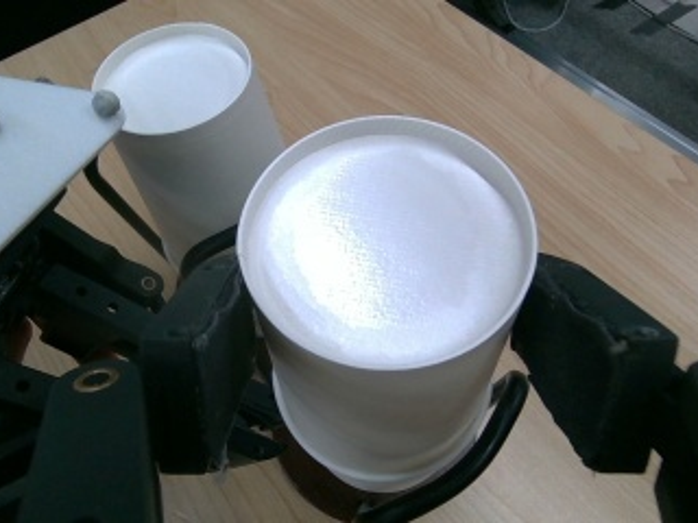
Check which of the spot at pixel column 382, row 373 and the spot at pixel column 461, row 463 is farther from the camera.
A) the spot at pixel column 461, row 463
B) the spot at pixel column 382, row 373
A

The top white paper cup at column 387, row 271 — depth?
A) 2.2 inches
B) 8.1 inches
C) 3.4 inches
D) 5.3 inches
C

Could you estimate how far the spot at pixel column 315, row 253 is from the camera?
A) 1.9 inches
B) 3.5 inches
B

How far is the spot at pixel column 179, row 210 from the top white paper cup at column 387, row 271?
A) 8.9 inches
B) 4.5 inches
B

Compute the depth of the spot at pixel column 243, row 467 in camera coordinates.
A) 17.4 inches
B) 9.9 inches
B

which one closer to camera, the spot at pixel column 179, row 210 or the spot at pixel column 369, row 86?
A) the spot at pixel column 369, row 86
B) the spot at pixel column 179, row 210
B

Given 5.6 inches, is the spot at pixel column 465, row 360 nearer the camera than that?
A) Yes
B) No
A

